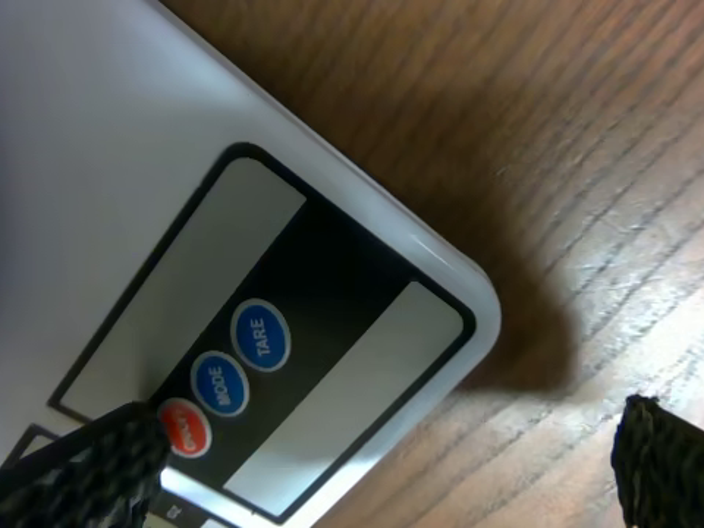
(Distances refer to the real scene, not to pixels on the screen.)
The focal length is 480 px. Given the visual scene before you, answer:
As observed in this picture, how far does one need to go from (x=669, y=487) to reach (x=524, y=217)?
5.4 centimetres

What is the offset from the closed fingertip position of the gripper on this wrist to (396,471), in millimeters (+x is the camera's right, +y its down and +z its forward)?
(4, 18, 23)

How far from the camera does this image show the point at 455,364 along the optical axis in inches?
3.60

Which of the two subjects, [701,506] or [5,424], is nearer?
[701,506]

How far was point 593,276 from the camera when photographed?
0.10 m

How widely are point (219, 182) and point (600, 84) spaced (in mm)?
72

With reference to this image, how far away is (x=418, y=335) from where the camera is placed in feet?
0.29

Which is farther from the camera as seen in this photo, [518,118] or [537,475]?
[537,475]

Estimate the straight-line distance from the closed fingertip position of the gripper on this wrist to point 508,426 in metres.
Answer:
0.03

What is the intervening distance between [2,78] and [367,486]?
111 millimetres

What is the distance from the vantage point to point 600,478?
0.369ft

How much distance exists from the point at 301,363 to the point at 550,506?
78mm

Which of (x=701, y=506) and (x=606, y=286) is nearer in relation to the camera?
(x=701, y=506)

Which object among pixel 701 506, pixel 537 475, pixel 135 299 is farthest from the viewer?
pixel 537 475

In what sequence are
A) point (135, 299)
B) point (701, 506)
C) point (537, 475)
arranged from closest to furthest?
point (701, 506) < point (135, 299) < point (537, 475)

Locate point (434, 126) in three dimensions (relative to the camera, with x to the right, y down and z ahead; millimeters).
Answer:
(17, -27, 93)

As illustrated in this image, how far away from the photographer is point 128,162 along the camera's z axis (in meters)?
0.08

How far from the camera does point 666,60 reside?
8.4cm

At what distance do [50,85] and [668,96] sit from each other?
10.7cm

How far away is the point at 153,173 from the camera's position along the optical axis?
80 mm

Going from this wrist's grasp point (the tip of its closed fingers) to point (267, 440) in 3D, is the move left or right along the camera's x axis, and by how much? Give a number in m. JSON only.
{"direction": "left", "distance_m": 0.025}

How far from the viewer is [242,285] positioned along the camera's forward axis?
0.09 m

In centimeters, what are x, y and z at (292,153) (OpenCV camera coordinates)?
(-0.9, -1.8, 7.8)

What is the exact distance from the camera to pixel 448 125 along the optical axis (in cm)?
9.3

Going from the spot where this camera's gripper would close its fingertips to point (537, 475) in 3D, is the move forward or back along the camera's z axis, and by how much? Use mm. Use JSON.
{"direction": "forward", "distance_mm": 19}

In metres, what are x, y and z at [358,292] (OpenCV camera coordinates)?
(0.001, 0.005, 0.086)
